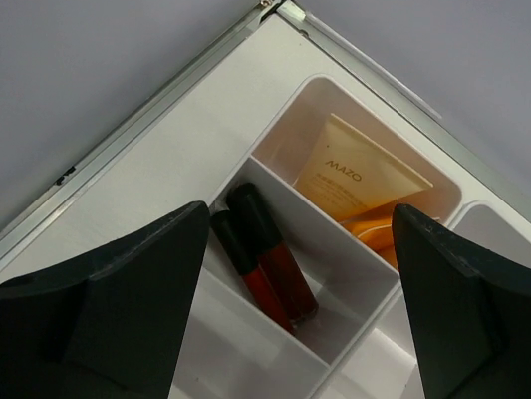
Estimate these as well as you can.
Query: left or right: which way must the beige tube at x=361, y=176 shift to be centred horizontally in the frame?
Result: left
Query: What should the robot do to move the white box at x=299, y=96 to where the beige tube at x=361, y=176 is? Give the distances along the camera's left/right, up/down and forward/back.
Result: 1.1 in right; 1.5 in down; 0.0 in forward
